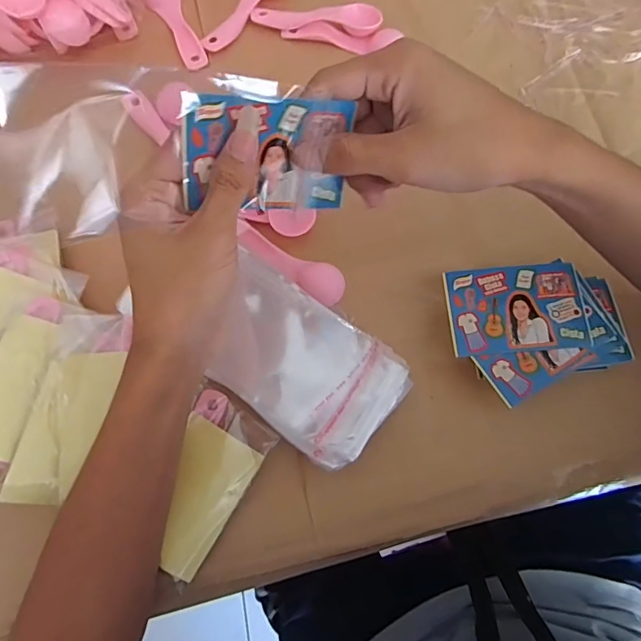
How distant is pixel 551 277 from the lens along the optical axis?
32.6 centimetres

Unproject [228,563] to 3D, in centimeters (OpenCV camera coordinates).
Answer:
(-6.1, 16.1, 31.4)

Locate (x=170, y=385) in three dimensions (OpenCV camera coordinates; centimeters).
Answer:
(-8.0, 3.5, 25.0)

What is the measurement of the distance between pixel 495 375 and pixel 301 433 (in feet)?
0.438

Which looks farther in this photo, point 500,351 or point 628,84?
point 628,84

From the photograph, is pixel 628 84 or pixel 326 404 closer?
pixel 326 404

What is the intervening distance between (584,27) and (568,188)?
10.63 inches

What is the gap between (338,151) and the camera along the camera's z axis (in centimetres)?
24.3

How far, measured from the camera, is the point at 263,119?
23.9 centimetres

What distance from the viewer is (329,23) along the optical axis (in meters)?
0.407

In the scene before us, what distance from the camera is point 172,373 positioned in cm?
24.8

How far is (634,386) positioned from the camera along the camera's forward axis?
0.331 m

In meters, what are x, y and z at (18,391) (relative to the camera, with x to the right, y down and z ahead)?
(-0.196, 0.046, 0.306)

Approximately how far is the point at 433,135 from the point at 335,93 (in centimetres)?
5.6

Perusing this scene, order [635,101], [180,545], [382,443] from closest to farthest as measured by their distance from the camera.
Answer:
1. [180,545]
2. [382,443]
3. [635,101]

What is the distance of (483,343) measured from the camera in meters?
0.317

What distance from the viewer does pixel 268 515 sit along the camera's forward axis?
321mm

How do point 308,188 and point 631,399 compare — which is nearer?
point 308,188

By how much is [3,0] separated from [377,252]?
13.28 inches

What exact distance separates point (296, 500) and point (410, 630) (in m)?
0.323

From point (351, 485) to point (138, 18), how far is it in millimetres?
432

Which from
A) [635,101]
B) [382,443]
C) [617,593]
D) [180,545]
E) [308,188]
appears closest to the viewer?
[308,188]

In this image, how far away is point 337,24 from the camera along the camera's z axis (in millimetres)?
407
